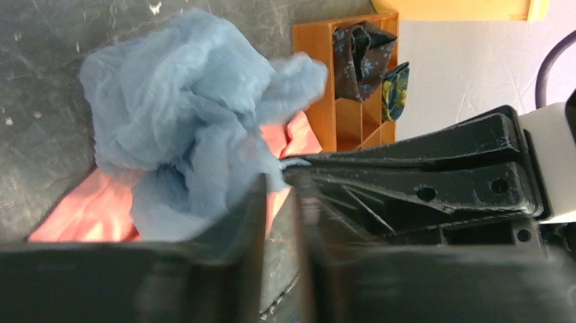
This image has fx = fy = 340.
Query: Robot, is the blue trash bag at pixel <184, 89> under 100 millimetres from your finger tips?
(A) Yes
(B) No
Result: (A)
